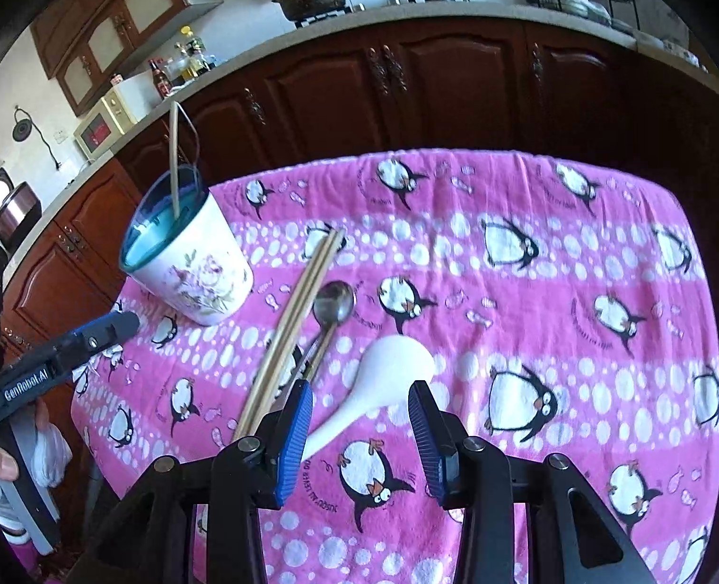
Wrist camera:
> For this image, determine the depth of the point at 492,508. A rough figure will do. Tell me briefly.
The point at 492,508 sits about 5 cm away.
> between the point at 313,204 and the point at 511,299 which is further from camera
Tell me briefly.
The farther one is the point at 313,204.
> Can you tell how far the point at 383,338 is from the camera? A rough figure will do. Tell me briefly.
About 22 cm from the camera.
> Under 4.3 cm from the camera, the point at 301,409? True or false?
False
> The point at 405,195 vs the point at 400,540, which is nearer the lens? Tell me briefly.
The point at 400,540 is nearer.
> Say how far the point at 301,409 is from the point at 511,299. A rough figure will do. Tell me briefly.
Approximately 19 cm.
